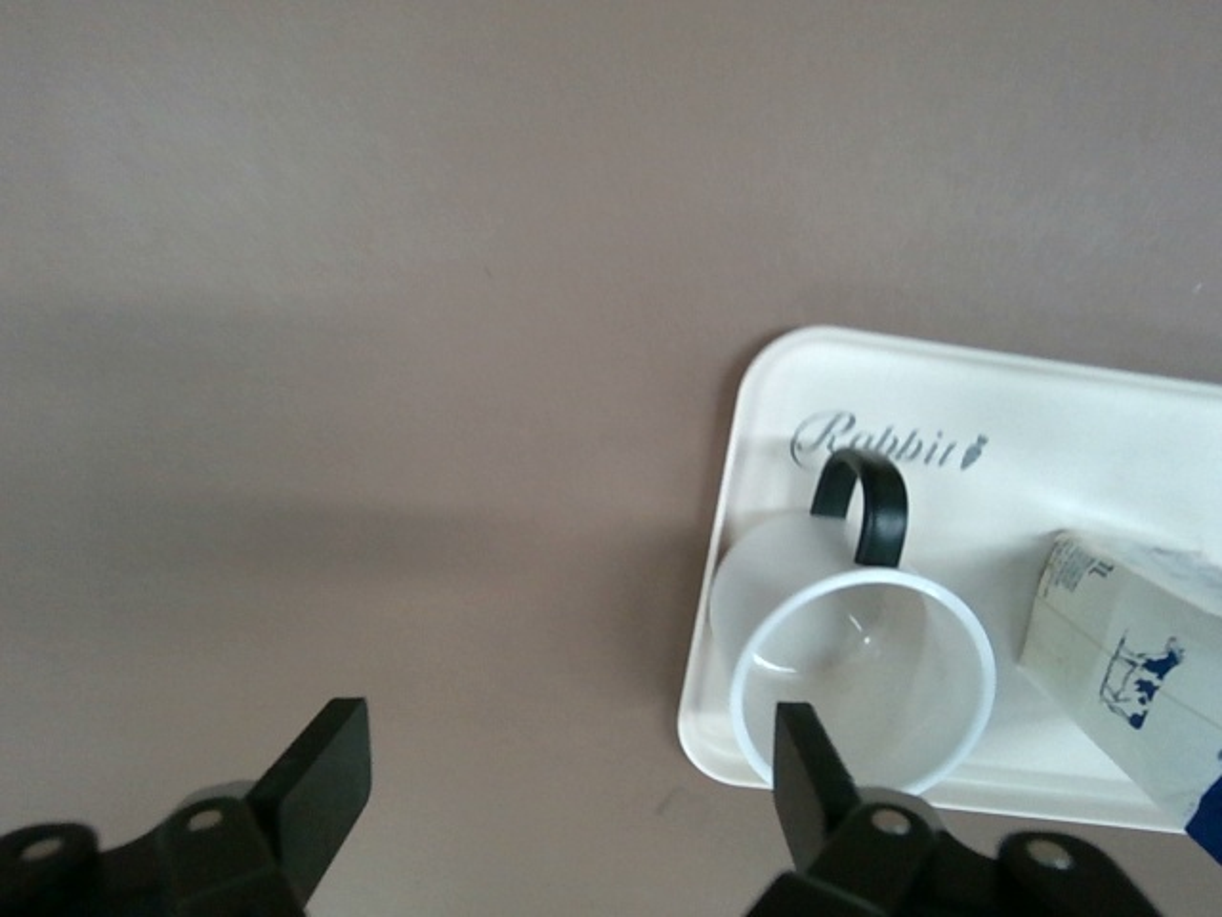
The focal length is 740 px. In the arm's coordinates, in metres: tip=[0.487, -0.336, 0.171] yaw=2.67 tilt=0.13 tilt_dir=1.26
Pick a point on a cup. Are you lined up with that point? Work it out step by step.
Cup: pixel (869, 660)
Where the gripper would land: (585, 521)
Offset right in the image ≈ 0.128 m
Offset up in the image ≈ -0.065 m
Image right, in the arm's axes = (cos(yaw), sin(yaw)) = (cos(2.67), sin(2.67)) = (-0.891, 0.454)
Image up, in the arm's axes = (-sin(yaw), cos(yaw)) = (-0.454, -0.891)
Move = offset right × image right + offset up × image up = 0.128 × (-0.891, 0.454) + (-0.065) × (-0.454, -0.891) = (-0.085, 0.116) m
Goal = tip + move = (0.487, -0.336) + (-0.085, 0.116) = (0.402, -0.220) m
Distance to move = √((-0.085)² + 0.116²) = 0.144 m
Lined up (within 0.02 m)? 0.144 ≥ 0.02, so no
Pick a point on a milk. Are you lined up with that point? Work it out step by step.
Milk: pixel (1137, 669)
Where the gripper would land: (585, 521)
Offset right in the image ≈ 0.206 m
Offset up in the image ≈ -0.040 m
Image right, in the arm's axes = (cos(yaw), sin(yaw)) = (cos(2.67), sin(2.67)) = (-0.891, 0.454)
Image up, in the arm's axes = (-sin(yaw), cos(yaw)) = (-0.454, -0.891)
Move = offset right × image right + offset up × image up = 0.206 × (-0.891, 0.454) + (-0.040) × (-0.454, -0.891) = (-0.165, 0.129) m
Goal = tip + move = (0.487, -0.336) + (-0.165, 0.129) = (0.322, -0.207) m
Distance to move = √((-0.165)² + 0.129²) = 0.209 m
Lined up (within 0.02 m)? 0.209 ≥ 0.02, so no
